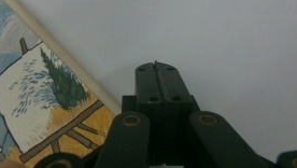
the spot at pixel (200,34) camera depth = 12.0 cm
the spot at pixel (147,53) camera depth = 11.8 cm
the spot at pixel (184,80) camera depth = 11.6 cm
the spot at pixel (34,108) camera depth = 11.4 cm
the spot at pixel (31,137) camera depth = 10.7 cm
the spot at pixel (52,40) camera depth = 12.0 cm
